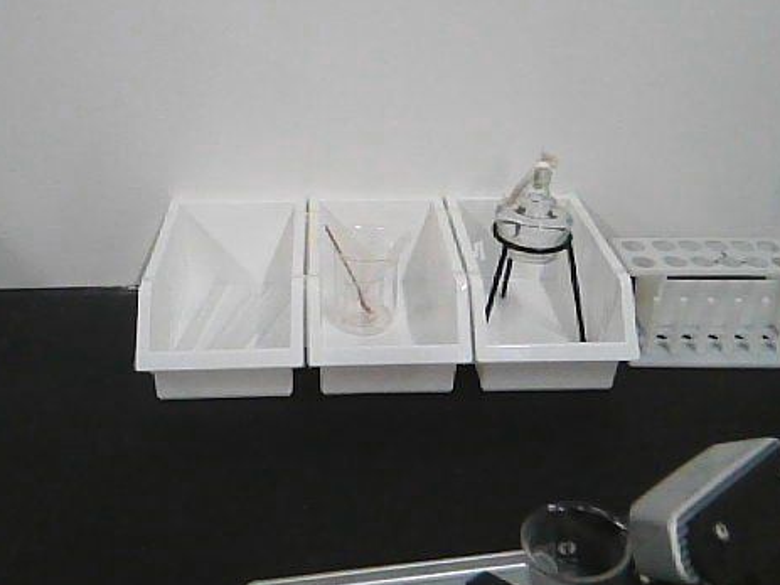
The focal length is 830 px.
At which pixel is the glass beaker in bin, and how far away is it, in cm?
(366, 260), 96.9 cm
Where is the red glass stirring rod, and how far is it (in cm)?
(364, 304), 92.8 cm
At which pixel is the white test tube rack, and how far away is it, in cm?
(699, 300), 89.5 cm
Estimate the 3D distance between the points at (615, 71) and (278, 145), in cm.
38.1
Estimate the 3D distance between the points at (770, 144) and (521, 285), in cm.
32.8
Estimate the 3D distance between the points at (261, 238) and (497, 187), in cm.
27.9
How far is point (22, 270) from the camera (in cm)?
98.4
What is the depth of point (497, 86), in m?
0.91
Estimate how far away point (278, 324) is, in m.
0.92
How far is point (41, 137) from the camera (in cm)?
91.5
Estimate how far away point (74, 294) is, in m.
0.99
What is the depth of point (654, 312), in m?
0.88
